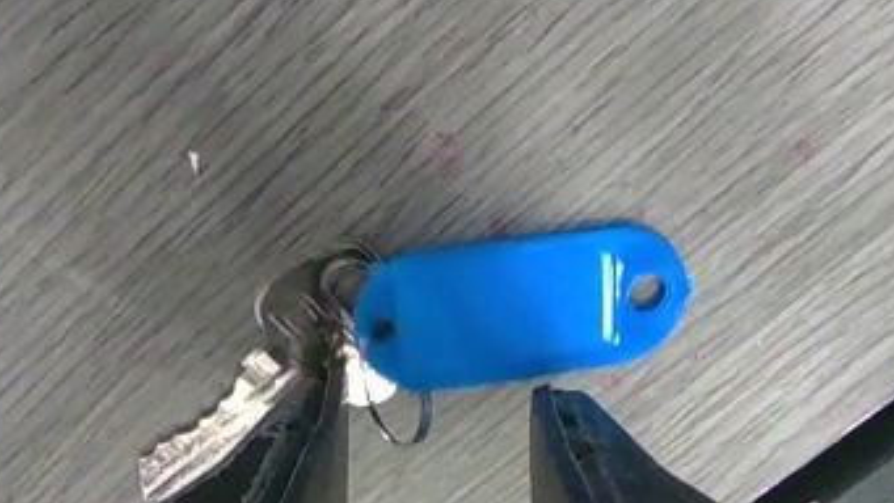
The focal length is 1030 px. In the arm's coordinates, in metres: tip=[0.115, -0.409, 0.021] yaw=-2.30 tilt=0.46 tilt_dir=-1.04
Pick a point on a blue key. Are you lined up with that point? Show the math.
Blue key: pixel (520, 307)
Going straight down, the gripper lands at: (440, 394)
Offset right in the image ≈ 0.011 m
Offset up in the image ≈ 0.014 m
Image right, in the arm's axes = (cos(yaw), sin(yaw)) = (cos(-2.30), sin(-2.30)) = (-0.666, -0.746)
Image up, in the arm's axes = (-sin(yaw), cos(yaw)) = (0.746, -0.666)
Move = offset right × image right + offset up × image up = 0.011 × (-0.666, -0.746) + 0.014 × (0.746, -0.666) = (0.003, -0.018) m
Goal = tip + move = (0.115, -0.409) + (0.003, -0.018) = (0.118, -0.427) m
Distance to move = √(0.003² + (-0.018)²) = 0.018 m
Lined up (within 0.02 m)? 0.018 < 0.02, so yes
